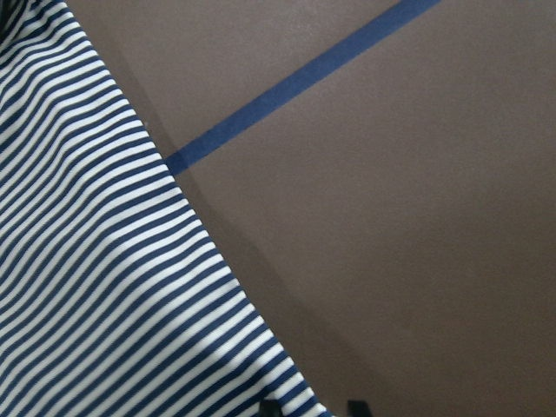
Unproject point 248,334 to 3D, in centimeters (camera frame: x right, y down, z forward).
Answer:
(-1.2, 5.1, 16.0)

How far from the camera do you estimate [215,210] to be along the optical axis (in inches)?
7.19

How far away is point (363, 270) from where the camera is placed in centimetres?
16.7

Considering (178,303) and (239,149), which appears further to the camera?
(239,149)

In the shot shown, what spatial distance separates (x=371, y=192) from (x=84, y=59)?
0.150m

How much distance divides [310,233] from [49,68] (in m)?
0.149

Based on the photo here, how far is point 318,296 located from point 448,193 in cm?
6.8

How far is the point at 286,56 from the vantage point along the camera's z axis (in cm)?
18.5

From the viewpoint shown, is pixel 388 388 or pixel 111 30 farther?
pixel 111 30

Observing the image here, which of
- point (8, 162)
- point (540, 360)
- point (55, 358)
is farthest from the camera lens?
point (8, 162)

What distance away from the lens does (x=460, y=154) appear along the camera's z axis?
0.539ft

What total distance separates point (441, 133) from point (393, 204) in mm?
36

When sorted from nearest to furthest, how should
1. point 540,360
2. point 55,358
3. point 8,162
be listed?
point 540,360 < point 55,358 < point 8,162

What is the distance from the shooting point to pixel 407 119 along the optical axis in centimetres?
17.0

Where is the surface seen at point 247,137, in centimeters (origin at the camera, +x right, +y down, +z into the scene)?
(-1.5, -3.2, 18.4)

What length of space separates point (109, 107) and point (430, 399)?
18.6 cm

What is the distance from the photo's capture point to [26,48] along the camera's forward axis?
0.200 m

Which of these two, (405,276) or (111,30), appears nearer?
(405,276)

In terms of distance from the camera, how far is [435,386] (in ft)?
0.512

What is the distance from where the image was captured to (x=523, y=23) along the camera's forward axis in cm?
16.5

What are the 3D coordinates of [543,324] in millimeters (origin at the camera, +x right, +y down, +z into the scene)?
(100, 44, 151)

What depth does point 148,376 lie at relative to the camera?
160mm

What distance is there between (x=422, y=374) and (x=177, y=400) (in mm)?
97
